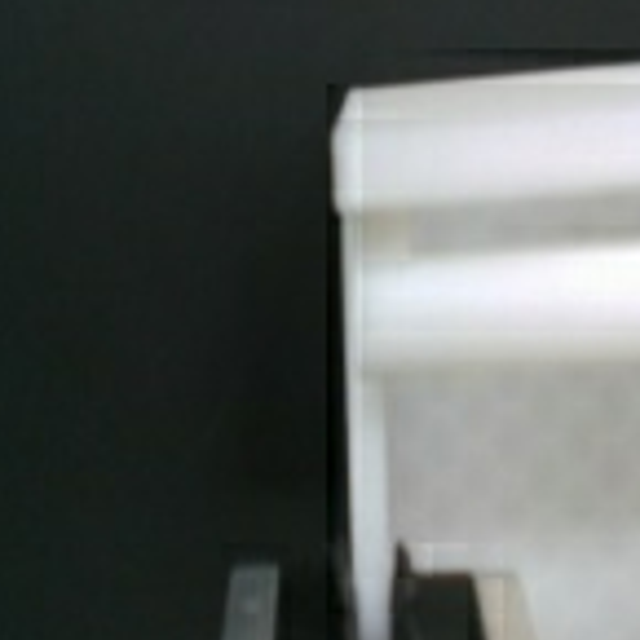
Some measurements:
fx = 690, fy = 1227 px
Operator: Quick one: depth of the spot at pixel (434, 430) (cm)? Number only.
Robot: 11.8
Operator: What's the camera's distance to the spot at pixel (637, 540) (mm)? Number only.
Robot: 117
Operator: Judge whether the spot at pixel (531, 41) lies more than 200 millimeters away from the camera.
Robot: No
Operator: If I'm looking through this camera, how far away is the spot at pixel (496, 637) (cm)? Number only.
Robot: 9.2
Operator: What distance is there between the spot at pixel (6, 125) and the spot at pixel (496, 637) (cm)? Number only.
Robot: 9.2
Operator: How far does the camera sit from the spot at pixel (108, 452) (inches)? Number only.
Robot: 4.9
